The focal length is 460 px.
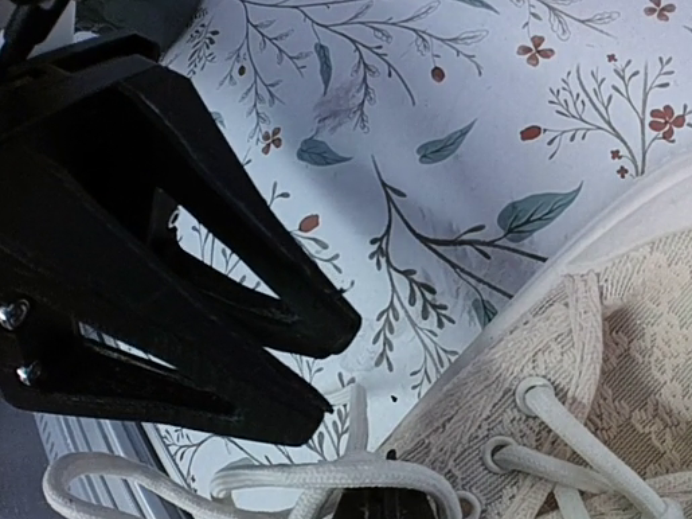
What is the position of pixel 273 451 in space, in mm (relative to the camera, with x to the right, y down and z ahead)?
(-33, 85, 191)

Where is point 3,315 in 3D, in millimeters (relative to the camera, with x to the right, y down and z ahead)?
(-67, 11, 72)

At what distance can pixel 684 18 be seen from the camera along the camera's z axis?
0.120m

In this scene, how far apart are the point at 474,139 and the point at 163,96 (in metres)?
0.114

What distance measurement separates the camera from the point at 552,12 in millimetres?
151

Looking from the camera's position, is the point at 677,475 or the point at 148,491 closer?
the point at 677,475

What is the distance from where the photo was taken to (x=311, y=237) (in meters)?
0.198

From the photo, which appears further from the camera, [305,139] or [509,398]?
[305,139]

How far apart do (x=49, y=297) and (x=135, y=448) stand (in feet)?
0.766

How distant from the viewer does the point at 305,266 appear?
0.100 meters

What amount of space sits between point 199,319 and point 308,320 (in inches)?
1.36

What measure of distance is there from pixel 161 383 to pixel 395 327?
0.317ft

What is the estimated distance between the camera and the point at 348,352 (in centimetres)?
17.8

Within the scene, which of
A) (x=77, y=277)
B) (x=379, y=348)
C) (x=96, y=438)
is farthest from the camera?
(x=96, y=438)

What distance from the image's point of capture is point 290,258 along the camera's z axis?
0.323 feet

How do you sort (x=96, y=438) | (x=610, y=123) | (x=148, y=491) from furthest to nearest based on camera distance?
1. (x=96, y=438)
2. (x=148, y=491)
3. (x=610, y=123)

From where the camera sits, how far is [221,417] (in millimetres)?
88

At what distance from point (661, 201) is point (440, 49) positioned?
12.6 centimetres

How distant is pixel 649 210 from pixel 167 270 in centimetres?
9.8

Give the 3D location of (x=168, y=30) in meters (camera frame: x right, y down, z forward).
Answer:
(-0.135, -0.169, 0.296)

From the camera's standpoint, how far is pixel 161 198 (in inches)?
4.20

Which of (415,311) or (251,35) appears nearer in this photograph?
(415,311)

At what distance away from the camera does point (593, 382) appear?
0.281ft
